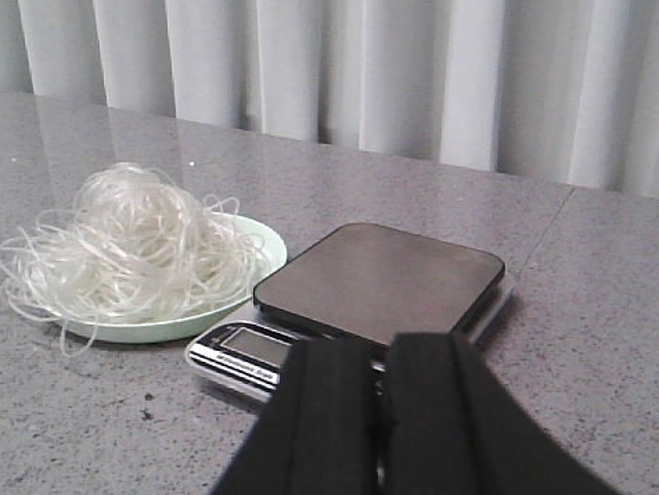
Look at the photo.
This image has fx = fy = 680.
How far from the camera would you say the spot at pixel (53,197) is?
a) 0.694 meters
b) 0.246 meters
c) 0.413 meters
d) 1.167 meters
a
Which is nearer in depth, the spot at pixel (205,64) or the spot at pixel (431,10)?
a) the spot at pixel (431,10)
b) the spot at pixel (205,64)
a
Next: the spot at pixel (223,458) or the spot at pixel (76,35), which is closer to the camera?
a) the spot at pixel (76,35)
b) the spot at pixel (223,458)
b
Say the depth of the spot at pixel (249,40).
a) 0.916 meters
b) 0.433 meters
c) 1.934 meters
a
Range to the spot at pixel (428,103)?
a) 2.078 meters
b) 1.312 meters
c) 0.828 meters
c
